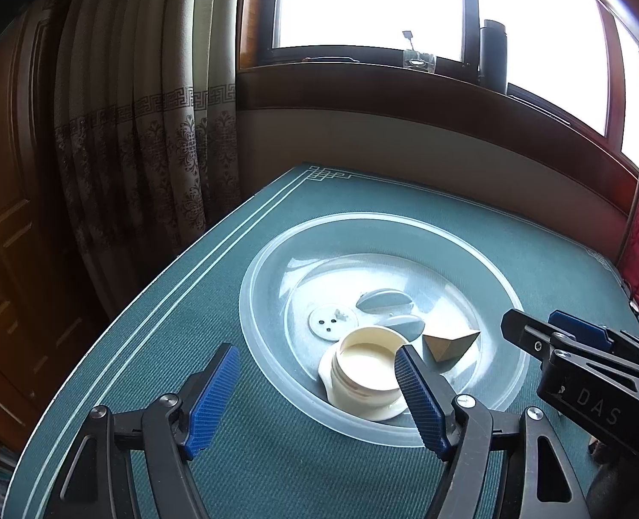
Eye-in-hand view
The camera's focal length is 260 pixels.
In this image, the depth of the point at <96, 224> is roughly 58.9 centimetres.
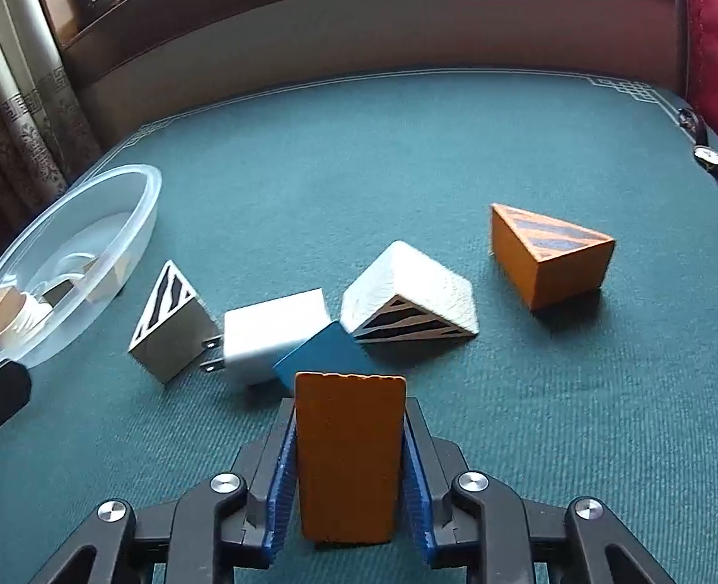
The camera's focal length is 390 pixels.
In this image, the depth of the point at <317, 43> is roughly 44.7 centimetres.
